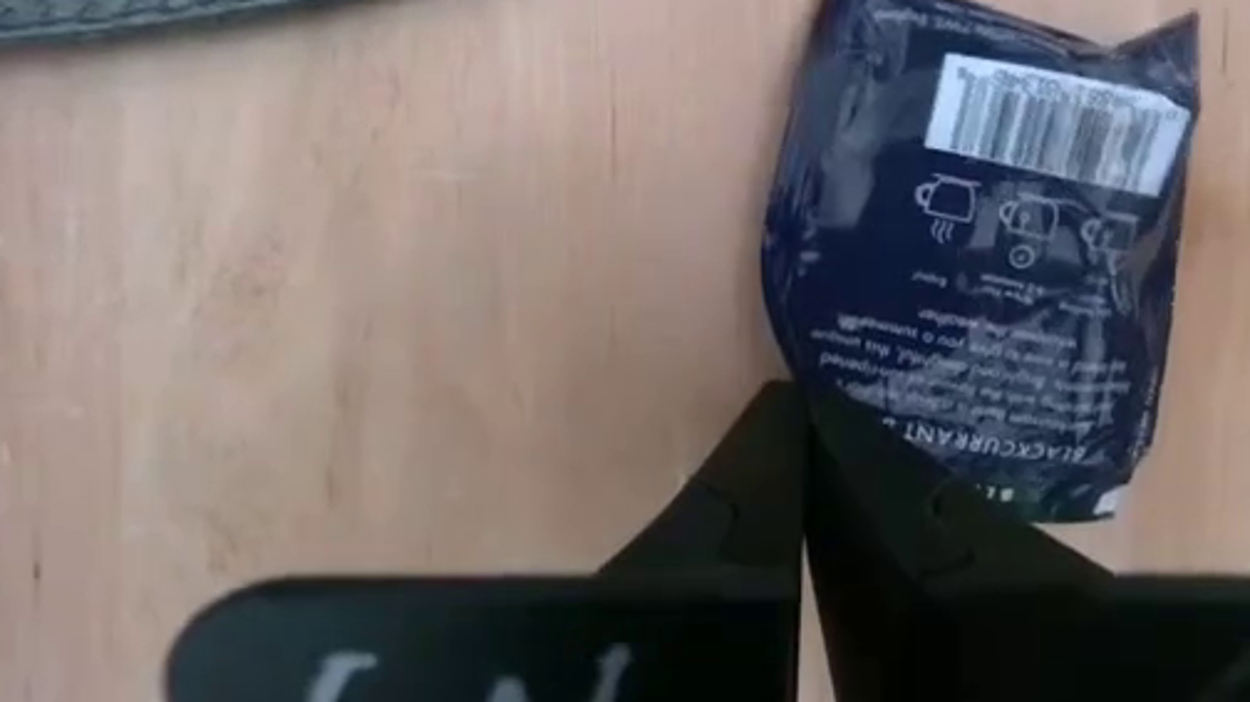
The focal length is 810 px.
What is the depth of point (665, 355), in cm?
10.7
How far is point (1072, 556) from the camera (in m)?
0.062
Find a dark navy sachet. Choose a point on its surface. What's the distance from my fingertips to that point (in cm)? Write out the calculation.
Where the fingertips would meet: at (802, 423), depth: about 11.0 cm
Dark navy sachet: at (983, 236), depth: about 10.0 cm
Ahead = object depth - fingertip depth = 10.0 - 11.0 = -1.0 cm
Right of the fingertips: about 2.2 cm
Down from the fingertips: about -2.5 cm
Straight-line distance = sqrt(ahead^2 + right^2 + down^2) = sqrt((-1.0)^2 + 2.2^2 + (-2.5)^2) = 3.5 cm
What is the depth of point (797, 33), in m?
0.109
